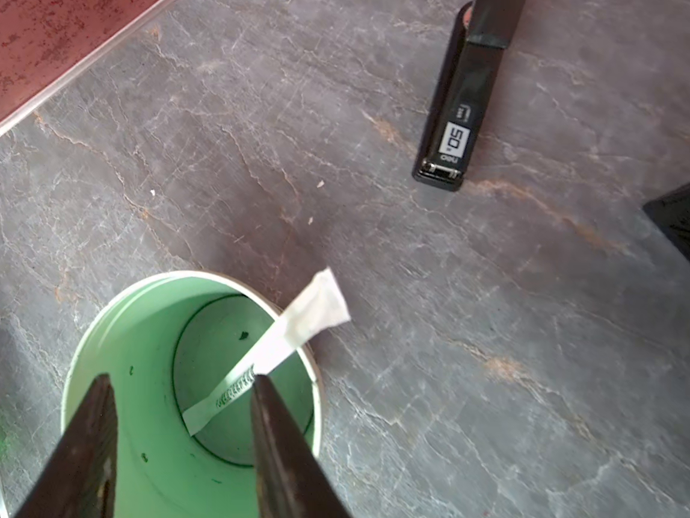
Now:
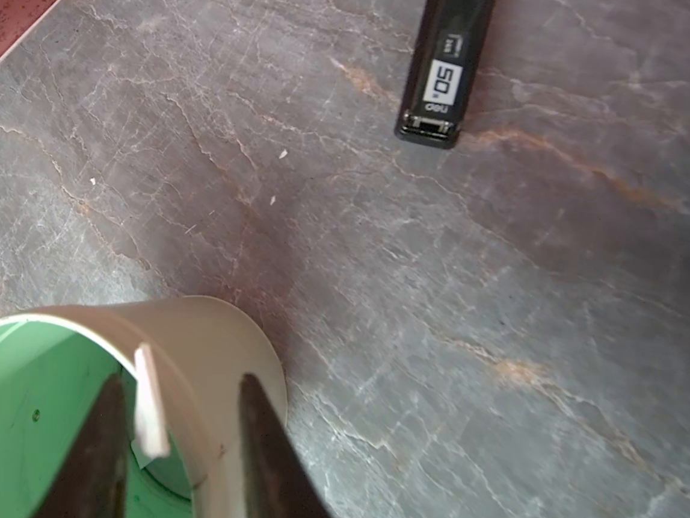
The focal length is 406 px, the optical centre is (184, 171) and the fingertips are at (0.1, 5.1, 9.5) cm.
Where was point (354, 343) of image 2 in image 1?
[374, 339]
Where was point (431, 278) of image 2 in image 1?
[438, 291]
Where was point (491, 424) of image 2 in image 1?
[481, 408]
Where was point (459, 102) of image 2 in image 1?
[465, 156]
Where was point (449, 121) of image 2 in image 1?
[457, 170]
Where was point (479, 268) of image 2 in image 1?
[475, 286]
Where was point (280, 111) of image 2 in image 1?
[319, 149]
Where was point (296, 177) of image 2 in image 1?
[331, 203]
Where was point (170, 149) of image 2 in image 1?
[223, 172]
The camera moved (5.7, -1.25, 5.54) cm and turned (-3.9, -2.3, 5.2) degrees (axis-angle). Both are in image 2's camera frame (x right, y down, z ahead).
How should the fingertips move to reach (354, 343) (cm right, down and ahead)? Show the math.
In image 1: (374, 339)
Lens distortion: small
With the camera's turn undone = (374, 339) rotated by (3.9, 2.3, -5.2) degrees = (403, 292)
Disparity in y = 292 − 343 = -51 px
Pixels from centre = 292 − 171 = 121 px
Depth = (focal length × move down − pixels from centre × move ahead) / disparity = (406 × (-1.25) − 121 × 5.54) / (-51) = (-507.5 − 670.34) / (-51) = -1177.84 / (-51) = 23.1 cm
Right of the camera ≈ 9.6 cm
Down from the camera ≈ 9.1 cm
Offset = (right, down, depth) − fingertips = (9.6, 9.1, 23.1) − (0.1, 5.1, 9.5) = (9.5, 4.0, 13.6) cm
Between the fingers? no
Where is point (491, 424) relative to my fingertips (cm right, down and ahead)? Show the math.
In image 1: (481, 408)
Lens distortion: small
With the camera's turn undone = (481, 408) rotated by (3.9, 2.3, -5.2) degrees = (515, 351)
Disparity in y = 351 − 424 = -73 px
Pixels from centre = 351 − 171 = 180 px
Depth = (focal length × move down − pixels from centre × move ahead) / disparity = (406 × (-1.25) − 180 × 5.54) / (-73) = (-507.5 − 997.2) / (-73) = -1504.7 / (-73) = 20.6 cm
Right of the camera ≈ 15.6 cm
Down from the camera ≈ 12.1 cm
Offset = (right, down, depth) − fingertips = (15.6, 12.1, 20.6) − (0.1, 5.1, 9.5) = (15.5, 7.0, 11.1) cm
Between the fingers? no
